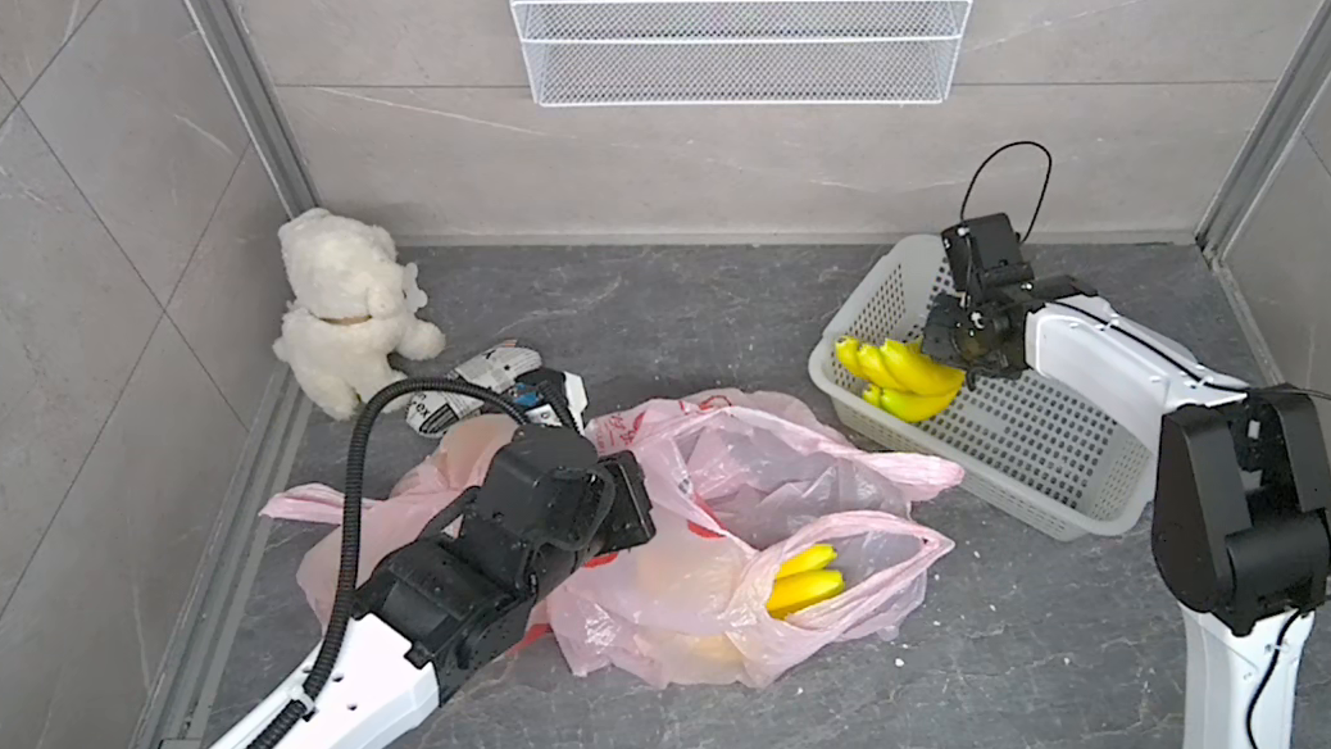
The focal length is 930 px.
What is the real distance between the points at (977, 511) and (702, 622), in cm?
37.4
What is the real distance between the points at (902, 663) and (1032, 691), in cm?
12.0
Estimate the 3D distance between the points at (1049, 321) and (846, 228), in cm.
55.8
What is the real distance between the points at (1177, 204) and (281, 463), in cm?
116.2
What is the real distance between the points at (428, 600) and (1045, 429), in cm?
72.8
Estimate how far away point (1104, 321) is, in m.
0.700
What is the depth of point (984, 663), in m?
0.882
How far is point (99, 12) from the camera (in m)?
0.833
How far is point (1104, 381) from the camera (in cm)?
66.0
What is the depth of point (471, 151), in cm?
116.6
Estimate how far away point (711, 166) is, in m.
1.179
